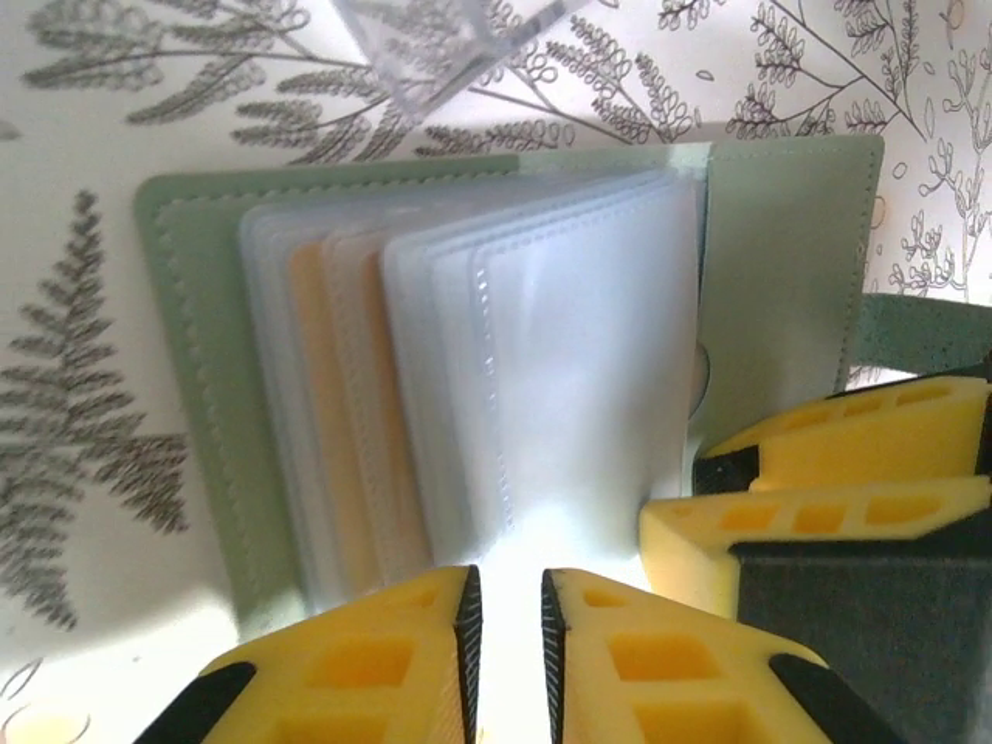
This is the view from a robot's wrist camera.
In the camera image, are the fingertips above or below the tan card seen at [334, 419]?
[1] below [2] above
[1] below
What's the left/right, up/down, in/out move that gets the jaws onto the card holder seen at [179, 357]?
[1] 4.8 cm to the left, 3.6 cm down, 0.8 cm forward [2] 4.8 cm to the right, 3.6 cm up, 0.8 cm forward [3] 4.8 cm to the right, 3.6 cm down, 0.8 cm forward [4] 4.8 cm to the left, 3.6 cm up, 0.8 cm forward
[4] 4.8 cm to the left, 3.6 cm up, 0.8 cm forward
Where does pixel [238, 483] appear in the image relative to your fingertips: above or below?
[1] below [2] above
[2] above
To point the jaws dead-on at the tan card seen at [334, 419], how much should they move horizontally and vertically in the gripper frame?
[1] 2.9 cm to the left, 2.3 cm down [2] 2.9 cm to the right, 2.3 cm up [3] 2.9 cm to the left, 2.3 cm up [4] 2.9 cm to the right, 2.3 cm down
[3] 2.9 cm to the left, 2.3 cm up
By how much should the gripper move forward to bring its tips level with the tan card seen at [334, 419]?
1.4 cm
